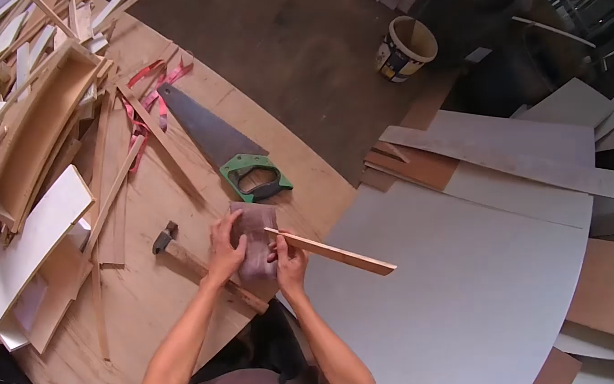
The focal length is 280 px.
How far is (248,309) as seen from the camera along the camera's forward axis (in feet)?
2.020

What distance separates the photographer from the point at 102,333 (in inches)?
20.26

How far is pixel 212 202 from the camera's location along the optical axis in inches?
25.00

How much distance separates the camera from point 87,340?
1.615 feet

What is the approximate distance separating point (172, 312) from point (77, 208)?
34.3 centimetres

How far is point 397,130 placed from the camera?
1.546 m

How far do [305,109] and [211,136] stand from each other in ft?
3.491

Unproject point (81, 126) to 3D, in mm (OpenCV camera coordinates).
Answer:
(-605, -191, 563)

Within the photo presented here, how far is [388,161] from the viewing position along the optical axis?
1.475 metres

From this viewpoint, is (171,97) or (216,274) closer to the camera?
(216,274)

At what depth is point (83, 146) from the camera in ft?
1.855

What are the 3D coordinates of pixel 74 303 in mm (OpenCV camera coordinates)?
(-599, 301, 499)

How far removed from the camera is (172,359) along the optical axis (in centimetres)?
34.3

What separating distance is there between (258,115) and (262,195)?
0.692ft

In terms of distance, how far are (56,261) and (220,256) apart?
46.4 cm

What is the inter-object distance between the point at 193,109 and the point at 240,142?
15.8 centimetres

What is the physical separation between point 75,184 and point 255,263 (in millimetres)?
452

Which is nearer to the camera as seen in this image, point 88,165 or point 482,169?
point 88,165

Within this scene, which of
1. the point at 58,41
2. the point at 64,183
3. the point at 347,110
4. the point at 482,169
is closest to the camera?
the point at 64,183

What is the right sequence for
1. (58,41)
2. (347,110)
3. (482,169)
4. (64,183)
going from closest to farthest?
(64,183)
(58,41)
(482,169)
(347,110)

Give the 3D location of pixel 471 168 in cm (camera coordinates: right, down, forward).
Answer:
(78.9, -11.0, 115.2)

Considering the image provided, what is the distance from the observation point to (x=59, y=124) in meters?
0.443

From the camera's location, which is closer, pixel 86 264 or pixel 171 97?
pixel 86 264
